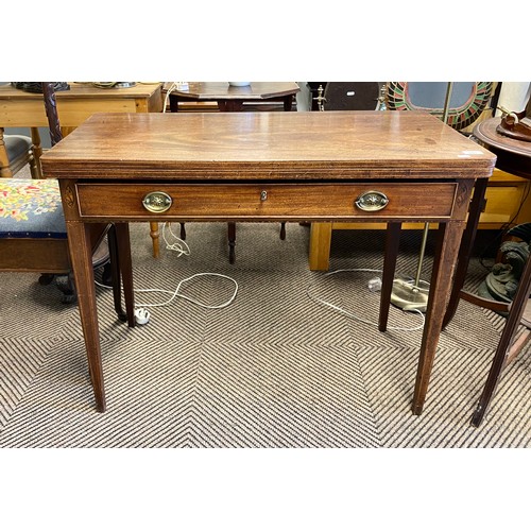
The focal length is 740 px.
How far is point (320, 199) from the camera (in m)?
1.549
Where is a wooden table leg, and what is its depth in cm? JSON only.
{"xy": [435, 305], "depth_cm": 168.2}
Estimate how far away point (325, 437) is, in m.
1.772
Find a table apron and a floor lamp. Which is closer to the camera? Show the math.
Table apron: pixel (260, 201), depth ≈ 154.9 cm
Floor lamp: pixel (416, 286), depth ≈ 234.3 cm
Comparison: 154.9 < 234.3
Closer: table apron
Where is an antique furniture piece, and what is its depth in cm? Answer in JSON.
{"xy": [268, 188], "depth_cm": 153.6}
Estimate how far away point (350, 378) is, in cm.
197.3
